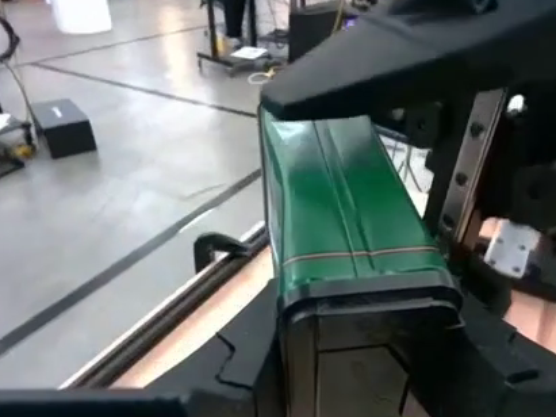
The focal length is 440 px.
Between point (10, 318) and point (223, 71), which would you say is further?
point (223, 71)

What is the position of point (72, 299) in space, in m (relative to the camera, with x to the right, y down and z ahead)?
(-0.912, 0.409, 2.003)

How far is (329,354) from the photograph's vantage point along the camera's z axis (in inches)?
3.16

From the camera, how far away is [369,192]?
9.6cm

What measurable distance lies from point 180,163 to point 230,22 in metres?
2.634

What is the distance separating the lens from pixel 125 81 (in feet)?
15.798

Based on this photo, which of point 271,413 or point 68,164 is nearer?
point 271,413

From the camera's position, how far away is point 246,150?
3338mm

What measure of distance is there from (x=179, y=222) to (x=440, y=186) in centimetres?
241.9

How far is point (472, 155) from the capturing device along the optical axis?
6.26 inches

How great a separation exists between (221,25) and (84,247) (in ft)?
12.887

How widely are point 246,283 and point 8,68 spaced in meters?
4.862

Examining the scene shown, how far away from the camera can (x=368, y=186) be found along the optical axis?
9.8cm

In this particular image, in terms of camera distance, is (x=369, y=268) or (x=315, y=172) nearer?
(x=369, y=268)

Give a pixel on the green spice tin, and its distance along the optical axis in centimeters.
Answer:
(338, 194), 9.7 centimeters

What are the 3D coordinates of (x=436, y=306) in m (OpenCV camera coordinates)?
(0.028, 0.017, 0.076)

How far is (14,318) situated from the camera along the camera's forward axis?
1.912 metres

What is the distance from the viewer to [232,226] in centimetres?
248.0
